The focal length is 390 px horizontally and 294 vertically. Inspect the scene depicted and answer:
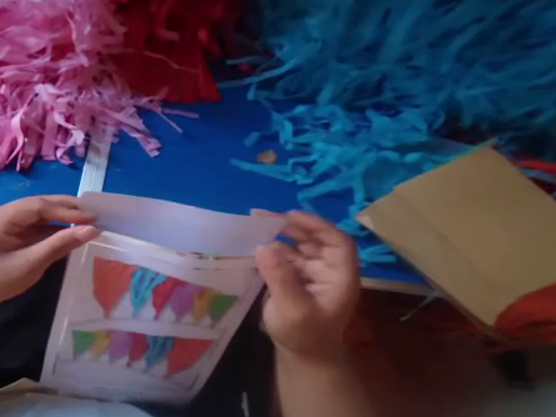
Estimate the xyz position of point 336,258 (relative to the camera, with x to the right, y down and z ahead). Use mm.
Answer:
(35, 44, 307)

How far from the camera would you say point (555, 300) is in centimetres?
52.8

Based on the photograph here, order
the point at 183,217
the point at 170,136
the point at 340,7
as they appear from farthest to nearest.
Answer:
the point at 340,7, the point at 170,136, the point at 183,217

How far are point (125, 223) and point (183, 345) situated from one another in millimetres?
148

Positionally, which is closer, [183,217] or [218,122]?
[183,217]

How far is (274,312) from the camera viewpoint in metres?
0.302

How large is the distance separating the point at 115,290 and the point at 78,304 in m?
0.039

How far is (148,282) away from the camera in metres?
0.278

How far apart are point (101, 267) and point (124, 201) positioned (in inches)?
2.67

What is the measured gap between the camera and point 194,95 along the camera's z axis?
43.1cm

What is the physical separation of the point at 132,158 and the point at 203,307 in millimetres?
201

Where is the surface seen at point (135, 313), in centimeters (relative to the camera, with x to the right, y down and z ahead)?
(-10.4, 11.0, 29.4)

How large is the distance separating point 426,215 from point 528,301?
0.144 meters

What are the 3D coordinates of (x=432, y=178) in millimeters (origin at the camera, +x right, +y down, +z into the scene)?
(139, -40, 485)

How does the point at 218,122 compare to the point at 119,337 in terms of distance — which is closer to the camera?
the point at 119,337

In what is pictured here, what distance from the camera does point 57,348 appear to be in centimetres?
30.2

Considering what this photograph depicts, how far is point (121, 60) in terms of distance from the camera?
39.9 cm

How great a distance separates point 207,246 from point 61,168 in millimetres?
177

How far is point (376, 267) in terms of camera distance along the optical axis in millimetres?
446

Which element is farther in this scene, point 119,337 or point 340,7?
point 340,7

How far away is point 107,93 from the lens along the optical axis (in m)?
0.375

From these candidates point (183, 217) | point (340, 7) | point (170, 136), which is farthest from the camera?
point (340, 7)

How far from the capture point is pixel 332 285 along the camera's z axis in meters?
0.309
